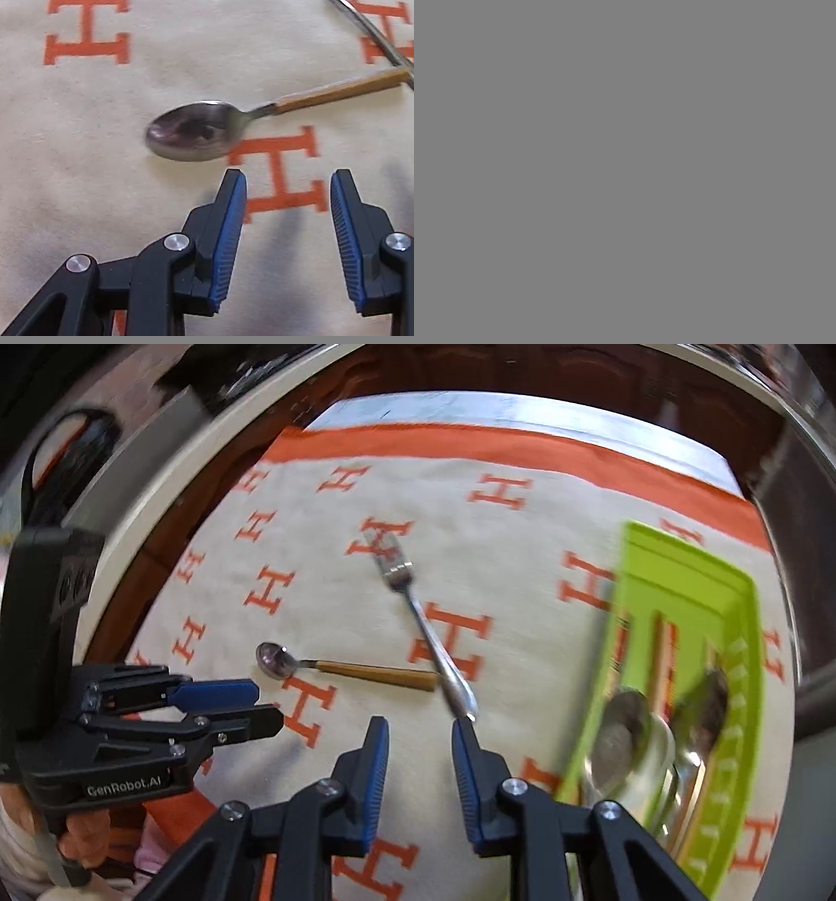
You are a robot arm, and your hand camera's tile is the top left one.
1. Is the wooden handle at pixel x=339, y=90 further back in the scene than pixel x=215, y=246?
Yes
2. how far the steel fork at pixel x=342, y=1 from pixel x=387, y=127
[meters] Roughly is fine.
0.08 m
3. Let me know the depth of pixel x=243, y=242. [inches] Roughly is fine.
6 in
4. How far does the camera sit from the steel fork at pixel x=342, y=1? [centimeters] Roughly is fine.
16 cm
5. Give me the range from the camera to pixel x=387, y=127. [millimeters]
165 mm
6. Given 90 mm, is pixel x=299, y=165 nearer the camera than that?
No
